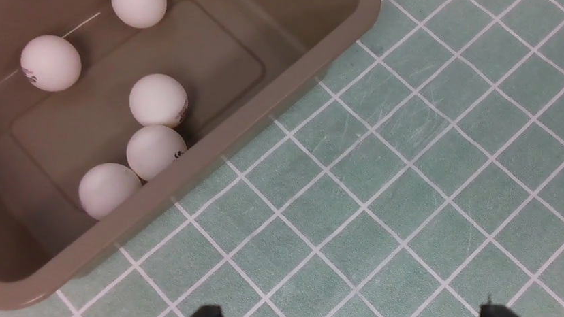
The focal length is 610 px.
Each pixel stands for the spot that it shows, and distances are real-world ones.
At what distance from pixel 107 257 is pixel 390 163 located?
209mm

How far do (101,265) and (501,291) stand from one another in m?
0.274

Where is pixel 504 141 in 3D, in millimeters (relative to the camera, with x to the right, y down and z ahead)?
(167, -13, 452)

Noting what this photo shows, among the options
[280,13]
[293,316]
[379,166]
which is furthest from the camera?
[280,13]

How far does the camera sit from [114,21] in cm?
51.4

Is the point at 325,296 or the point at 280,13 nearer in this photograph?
the point at 325,296

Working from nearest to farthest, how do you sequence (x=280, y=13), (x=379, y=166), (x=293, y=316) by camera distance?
(x=293, y=316), (x=379, y=166), (x=280, y=13)

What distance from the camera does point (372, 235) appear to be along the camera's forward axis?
1.402 feet

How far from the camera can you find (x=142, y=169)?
0.424 meters

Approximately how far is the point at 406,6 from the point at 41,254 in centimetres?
33.5

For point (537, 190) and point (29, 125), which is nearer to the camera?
point (537, 190)

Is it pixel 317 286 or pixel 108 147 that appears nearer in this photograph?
pixel 317 286

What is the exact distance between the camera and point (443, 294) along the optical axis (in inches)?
16.02

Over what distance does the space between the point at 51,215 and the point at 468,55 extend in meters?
0.334

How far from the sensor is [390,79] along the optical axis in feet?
1.574

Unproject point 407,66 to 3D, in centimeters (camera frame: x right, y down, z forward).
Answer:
(9.9, -7.3, 48.4)

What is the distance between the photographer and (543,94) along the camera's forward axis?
0.467 meters

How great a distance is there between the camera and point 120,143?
1.529ft

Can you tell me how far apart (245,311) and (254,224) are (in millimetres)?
62

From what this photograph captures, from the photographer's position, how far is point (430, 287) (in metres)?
0.410

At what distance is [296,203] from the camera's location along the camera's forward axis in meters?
0.441

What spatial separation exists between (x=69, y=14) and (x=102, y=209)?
0.173 meters

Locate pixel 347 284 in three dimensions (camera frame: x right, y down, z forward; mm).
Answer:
(45, 86, 414)
